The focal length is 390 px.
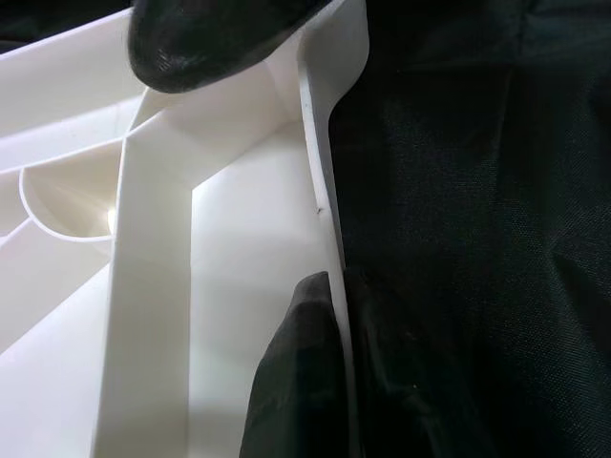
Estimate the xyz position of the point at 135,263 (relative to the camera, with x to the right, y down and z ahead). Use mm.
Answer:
(-53, 9, 117)

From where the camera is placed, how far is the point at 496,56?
127 millimetres

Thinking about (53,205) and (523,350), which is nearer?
(523,350)

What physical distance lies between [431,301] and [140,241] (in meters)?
0.091

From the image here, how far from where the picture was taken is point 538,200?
10.8 centimetres

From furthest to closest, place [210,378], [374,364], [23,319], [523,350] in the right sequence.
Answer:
[23,319] > [210,378] > [523,350] > [374,364]

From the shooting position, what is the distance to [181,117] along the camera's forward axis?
129mm

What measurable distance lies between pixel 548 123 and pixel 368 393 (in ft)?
0.330

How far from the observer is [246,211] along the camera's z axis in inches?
5.44

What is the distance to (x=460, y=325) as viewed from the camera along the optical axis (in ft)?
0.342

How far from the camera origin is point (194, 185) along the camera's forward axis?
14.8cm

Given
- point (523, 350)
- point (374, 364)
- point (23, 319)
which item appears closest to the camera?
point (374, 364)

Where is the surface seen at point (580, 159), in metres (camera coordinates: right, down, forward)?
(0.079, -0.021, 0.108)

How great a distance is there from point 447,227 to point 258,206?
0.064 meters

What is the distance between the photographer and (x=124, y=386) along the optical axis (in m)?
0.099

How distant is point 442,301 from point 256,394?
0.065m

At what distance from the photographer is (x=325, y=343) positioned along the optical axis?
66 mm

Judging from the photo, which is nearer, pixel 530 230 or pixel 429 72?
pixel 530 230

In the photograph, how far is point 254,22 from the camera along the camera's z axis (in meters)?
0.067

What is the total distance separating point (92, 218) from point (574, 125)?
0.548 feet

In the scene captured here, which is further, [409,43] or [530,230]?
[409,43]

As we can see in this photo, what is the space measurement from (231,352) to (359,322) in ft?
0.212

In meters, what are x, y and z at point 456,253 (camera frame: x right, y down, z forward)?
(0.043, 0.006, 0.111)
